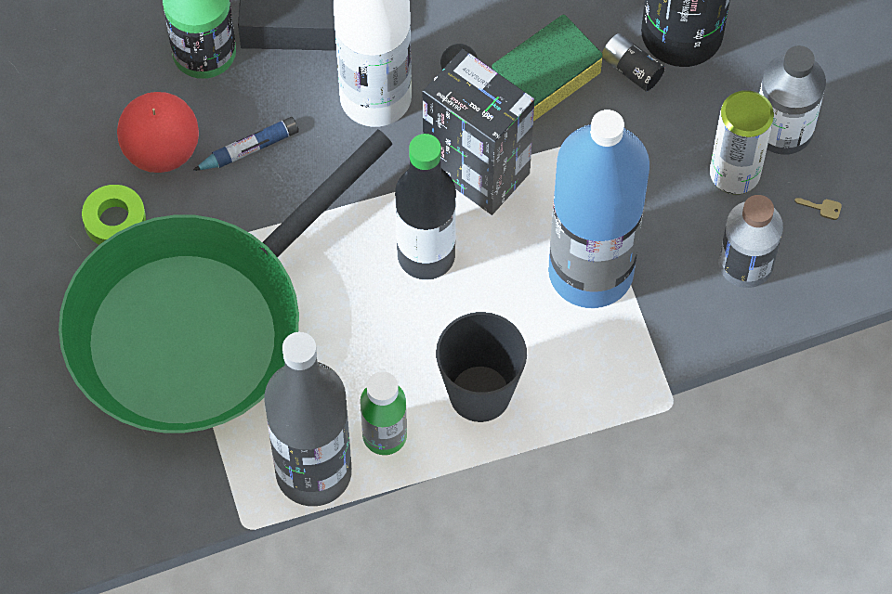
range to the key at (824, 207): 284 centimetres
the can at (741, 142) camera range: 274 centimetres
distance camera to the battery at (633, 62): 288 centimetres
